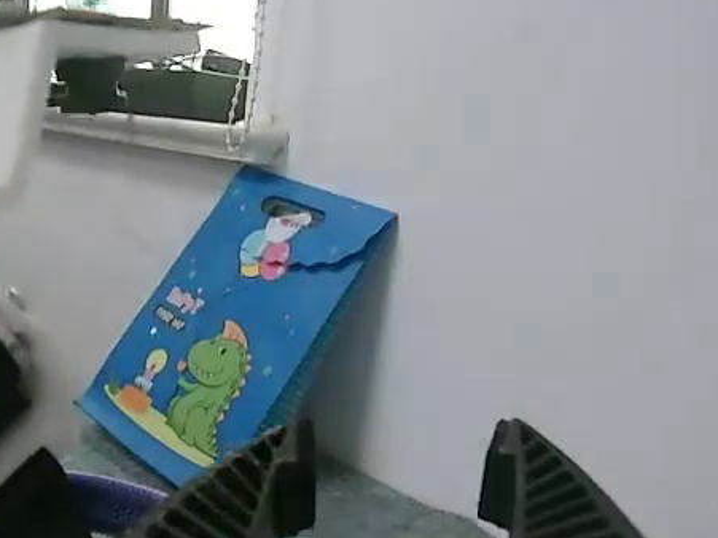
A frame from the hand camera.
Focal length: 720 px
The distance from the camera to pixel [250, 132] is 66 centimetres.
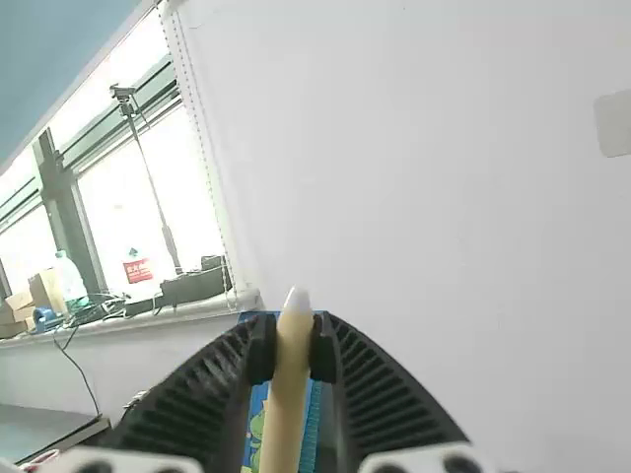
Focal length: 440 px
The distance from the camera to pixel [543, 188] is 47 centimetres.
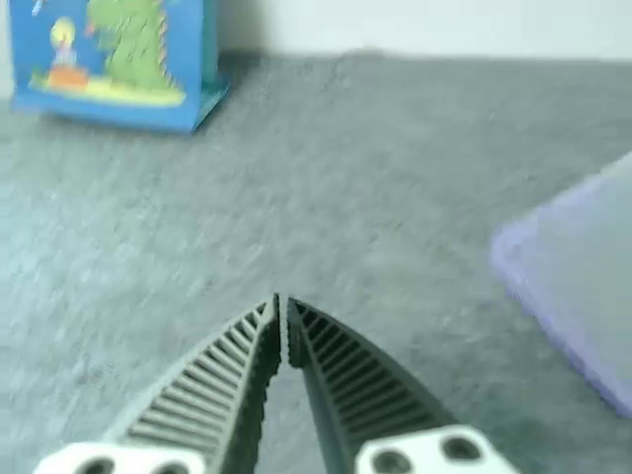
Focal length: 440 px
The distance from the camera to pixel [560, 320] is 26 centimetres.
